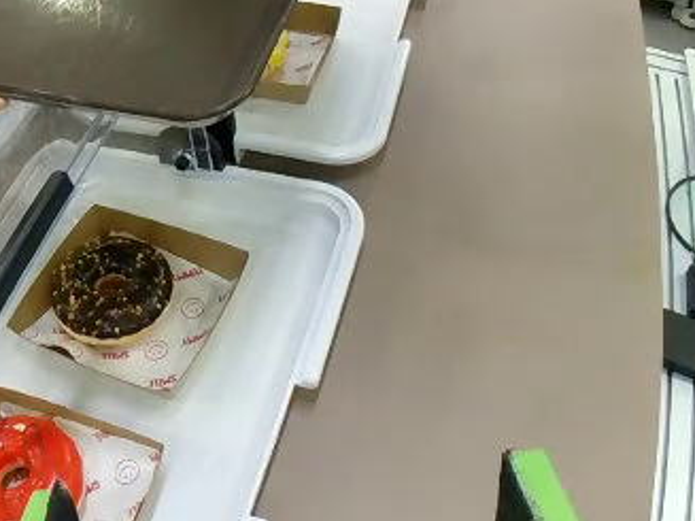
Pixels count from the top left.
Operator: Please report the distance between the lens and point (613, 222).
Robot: 645mm
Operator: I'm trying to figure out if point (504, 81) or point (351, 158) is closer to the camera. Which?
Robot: Point (351, 158)
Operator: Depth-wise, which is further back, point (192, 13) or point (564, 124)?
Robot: Point (564, 124)
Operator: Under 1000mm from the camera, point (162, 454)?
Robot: Yep
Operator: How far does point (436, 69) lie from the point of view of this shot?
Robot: 759mm
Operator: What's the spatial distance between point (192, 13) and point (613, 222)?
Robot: 394mm
